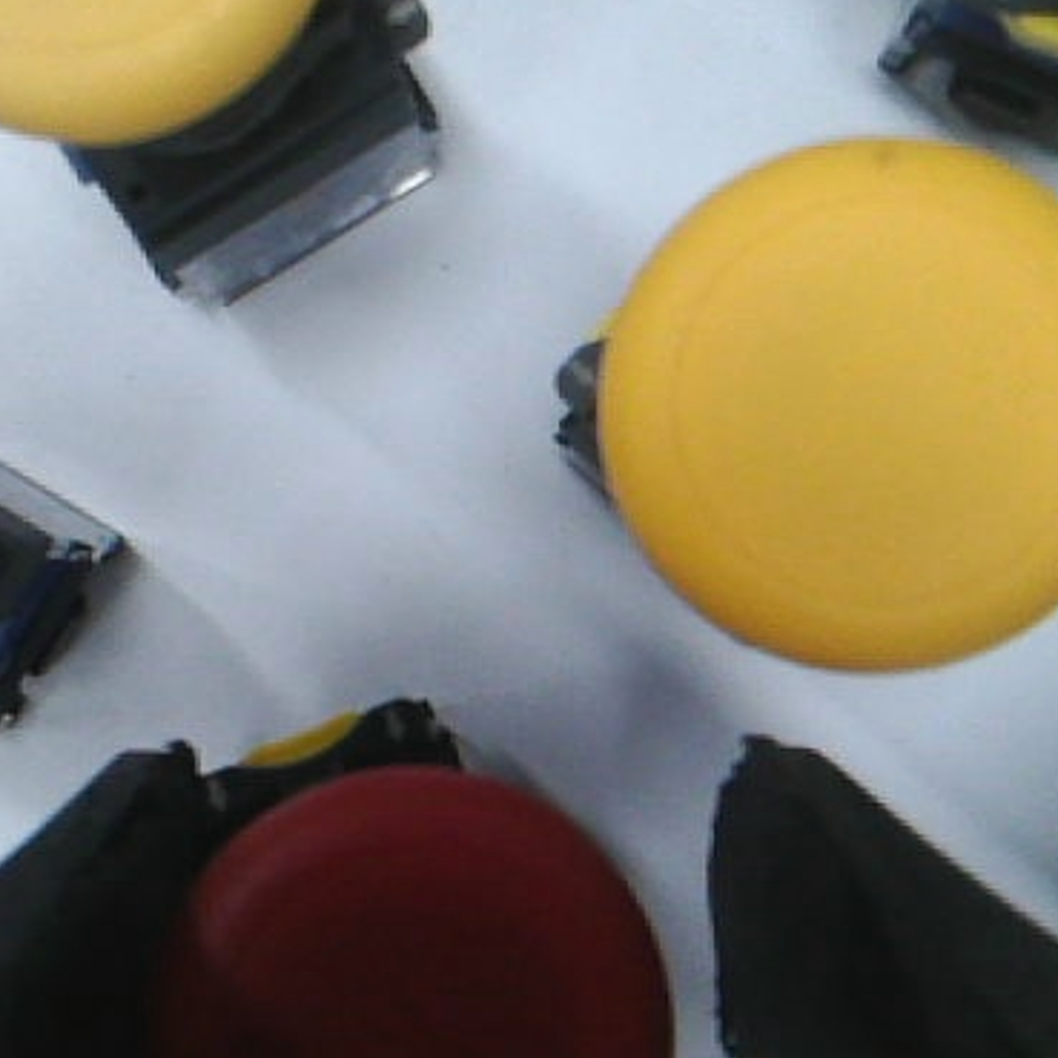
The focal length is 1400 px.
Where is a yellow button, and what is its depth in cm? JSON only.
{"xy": [875, 397], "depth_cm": 9.8}
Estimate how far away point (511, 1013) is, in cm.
9.9
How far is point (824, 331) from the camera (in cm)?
9.8
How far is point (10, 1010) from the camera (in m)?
0.08
